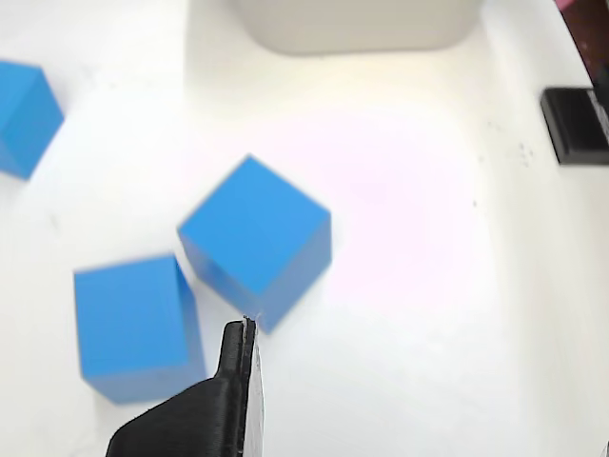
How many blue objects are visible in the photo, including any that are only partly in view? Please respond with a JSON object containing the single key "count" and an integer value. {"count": 3}
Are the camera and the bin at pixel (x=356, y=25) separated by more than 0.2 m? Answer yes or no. yes
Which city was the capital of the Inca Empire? The capital of the Inca Empire was Cusco.
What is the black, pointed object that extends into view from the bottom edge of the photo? It is a finger of the gripper.
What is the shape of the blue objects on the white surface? Cube-shaped
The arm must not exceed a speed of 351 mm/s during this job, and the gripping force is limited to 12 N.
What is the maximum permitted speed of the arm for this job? The maximum permitted speed of the arm is 351 mm/s.
